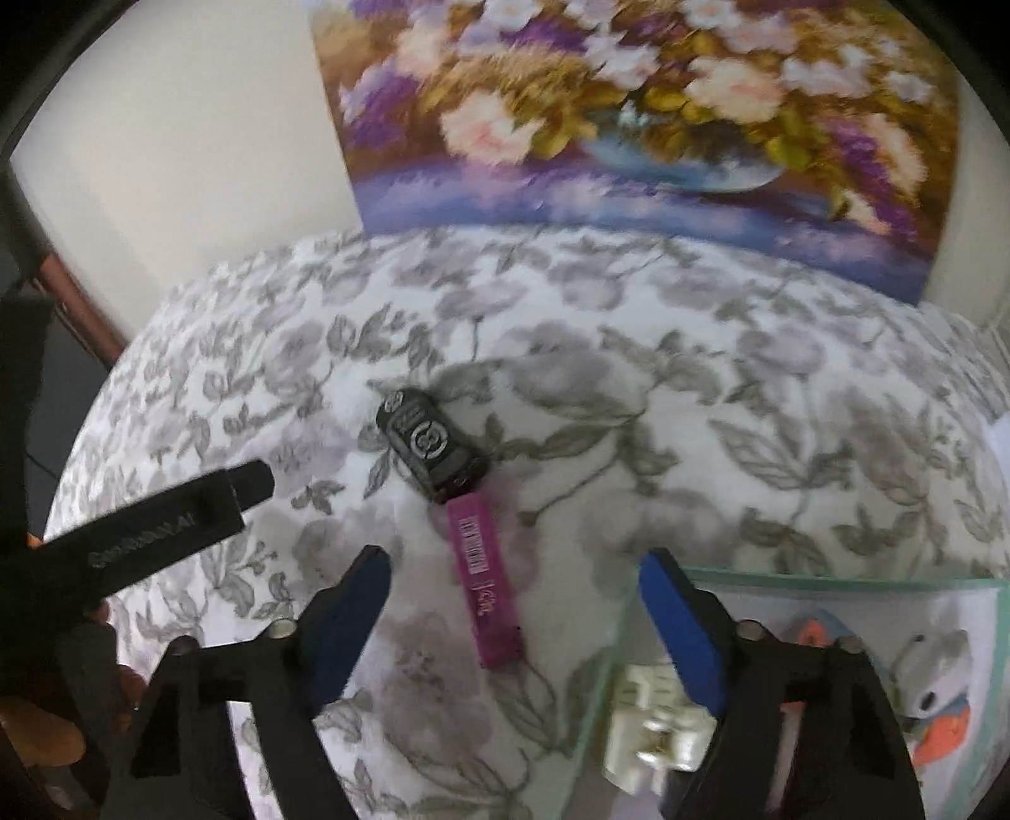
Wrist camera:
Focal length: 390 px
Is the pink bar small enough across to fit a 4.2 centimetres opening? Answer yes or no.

Yes

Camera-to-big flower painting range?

20.6 centimetres

